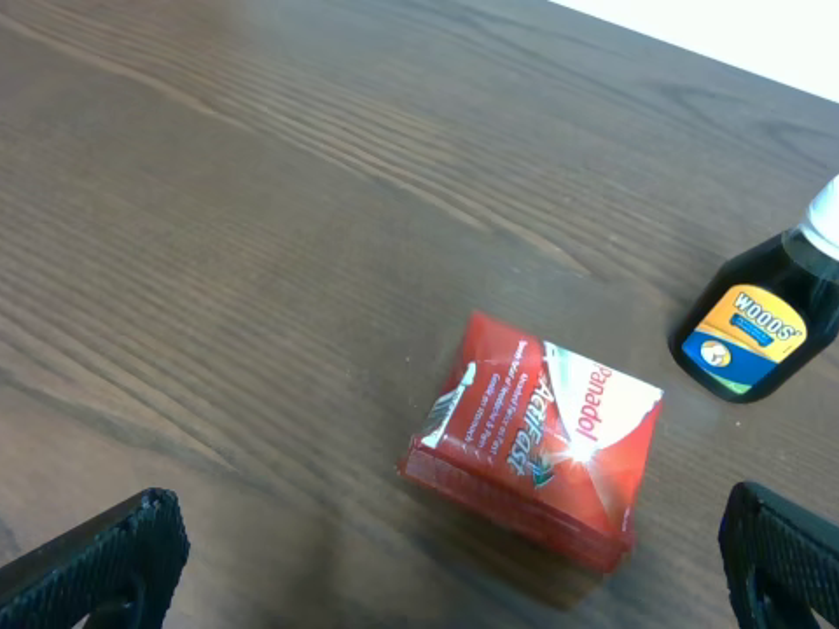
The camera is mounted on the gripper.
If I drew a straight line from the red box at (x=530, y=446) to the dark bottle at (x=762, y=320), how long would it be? 115 millimetres
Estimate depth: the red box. 203 millimetres
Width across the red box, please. 79 millimetres
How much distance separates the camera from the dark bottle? 234 millimetres
